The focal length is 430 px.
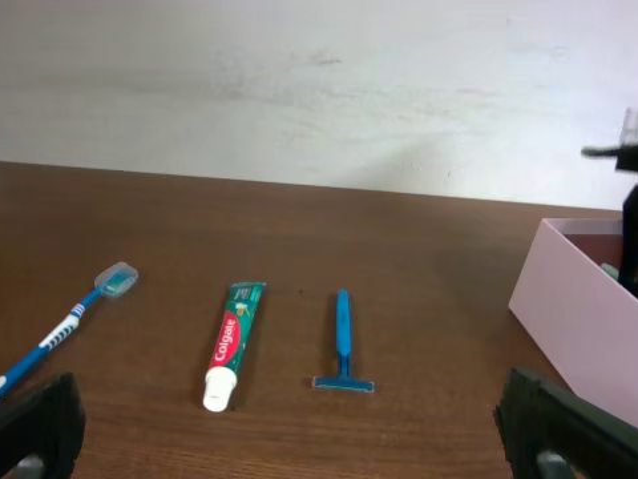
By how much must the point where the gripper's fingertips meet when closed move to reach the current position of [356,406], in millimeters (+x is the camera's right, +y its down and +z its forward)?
(32, 81, 204)

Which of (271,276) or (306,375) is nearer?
(306,375)

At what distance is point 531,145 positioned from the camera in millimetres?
586

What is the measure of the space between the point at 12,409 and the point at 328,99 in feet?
1.783

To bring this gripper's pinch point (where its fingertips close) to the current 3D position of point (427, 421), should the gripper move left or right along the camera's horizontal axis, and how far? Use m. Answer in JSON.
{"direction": "right", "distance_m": 0.079}

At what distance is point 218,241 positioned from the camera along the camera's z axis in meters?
0.474

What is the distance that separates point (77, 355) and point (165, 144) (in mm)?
373

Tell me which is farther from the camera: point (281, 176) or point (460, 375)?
point (281, 176)

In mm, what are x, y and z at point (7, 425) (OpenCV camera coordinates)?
(-52, 31, 68)

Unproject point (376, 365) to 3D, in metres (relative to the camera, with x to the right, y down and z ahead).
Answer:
(0.044, 0.097, 0.335)

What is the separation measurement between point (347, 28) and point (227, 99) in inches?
6.97

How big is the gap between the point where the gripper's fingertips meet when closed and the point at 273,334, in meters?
0.265

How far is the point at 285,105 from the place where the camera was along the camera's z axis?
57.3 centimetres

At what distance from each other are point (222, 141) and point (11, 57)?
0.994 feet

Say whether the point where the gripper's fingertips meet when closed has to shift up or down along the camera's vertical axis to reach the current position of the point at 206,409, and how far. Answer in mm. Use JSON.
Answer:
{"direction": "down", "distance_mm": 80}

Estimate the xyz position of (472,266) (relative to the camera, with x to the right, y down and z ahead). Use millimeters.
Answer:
(163, 29, 471)

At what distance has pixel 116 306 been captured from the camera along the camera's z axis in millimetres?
366

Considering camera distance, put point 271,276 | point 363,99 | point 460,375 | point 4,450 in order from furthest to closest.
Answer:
point 363,99
point 271,276
point 460,375
point 4,450

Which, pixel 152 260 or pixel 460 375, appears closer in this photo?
pixel 460 375

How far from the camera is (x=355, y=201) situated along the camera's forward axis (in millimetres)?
593

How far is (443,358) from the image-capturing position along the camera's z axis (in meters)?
0.347

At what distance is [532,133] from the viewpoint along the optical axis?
578 mm

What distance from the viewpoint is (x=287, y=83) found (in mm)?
558

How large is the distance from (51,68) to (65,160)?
132 mm

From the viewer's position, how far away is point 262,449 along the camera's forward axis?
0.264 metres

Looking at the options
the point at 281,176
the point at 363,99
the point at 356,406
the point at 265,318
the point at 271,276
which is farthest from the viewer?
the point at 281,176

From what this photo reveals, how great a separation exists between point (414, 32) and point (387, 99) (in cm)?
8.2
